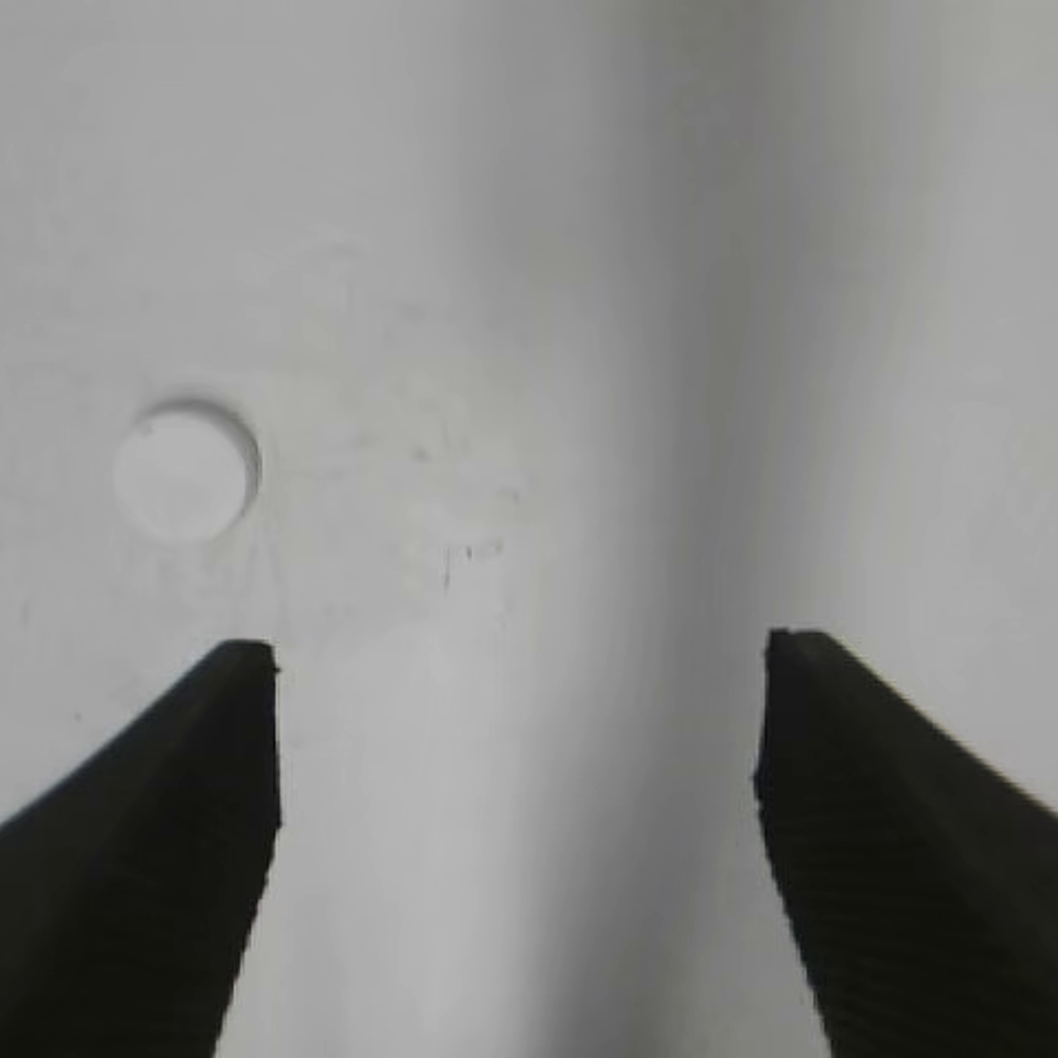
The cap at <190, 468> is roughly 1.7 inches across.
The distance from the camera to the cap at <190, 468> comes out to 12.4 inches.
